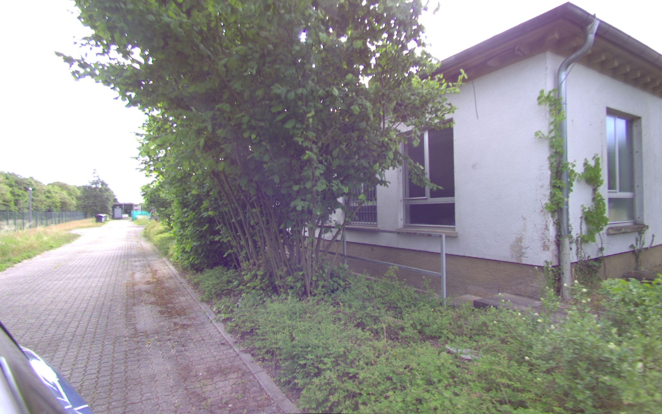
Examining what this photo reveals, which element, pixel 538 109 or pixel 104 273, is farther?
pixel 104 273

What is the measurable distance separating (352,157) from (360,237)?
5432 mm

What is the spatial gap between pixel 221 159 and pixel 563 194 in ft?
16.4

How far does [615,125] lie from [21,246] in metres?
22.4

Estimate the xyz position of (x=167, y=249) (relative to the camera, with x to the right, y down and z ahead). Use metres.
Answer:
(-5.70, 1.51, 12.34)

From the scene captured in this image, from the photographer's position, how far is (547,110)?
17.8 ft

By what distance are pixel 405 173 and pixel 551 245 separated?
3.66 m

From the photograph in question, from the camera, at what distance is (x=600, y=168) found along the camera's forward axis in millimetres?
5726

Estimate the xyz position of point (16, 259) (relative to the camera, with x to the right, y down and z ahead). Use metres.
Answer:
(-10.86, 1.83, 12.05)

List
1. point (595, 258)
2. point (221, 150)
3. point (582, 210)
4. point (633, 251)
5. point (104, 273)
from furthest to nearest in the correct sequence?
point (104, 273)
point (633, 251)
point (582, 210)
point (595, 258)
point (221, 150)

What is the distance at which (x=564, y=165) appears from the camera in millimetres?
5306

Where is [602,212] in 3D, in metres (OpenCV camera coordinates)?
(4.67, 0.11, 5.81)

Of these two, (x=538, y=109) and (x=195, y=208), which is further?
(x=195, y=208)

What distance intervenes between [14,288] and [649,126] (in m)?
13.7

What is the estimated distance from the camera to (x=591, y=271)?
18.9 ft

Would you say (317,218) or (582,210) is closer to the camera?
(317,218)

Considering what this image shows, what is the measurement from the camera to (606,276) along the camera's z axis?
578 centimetres

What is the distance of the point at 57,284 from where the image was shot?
7540mm

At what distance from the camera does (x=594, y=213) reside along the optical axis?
19.1ft

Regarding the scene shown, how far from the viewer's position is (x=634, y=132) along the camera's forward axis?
7370mm

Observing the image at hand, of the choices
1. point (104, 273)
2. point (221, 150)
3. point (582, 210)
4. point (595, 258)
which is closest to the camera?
point (221, 150)

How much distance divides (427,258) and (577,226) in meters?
2.86

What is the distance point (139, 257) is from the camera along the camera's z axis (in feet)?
40.4
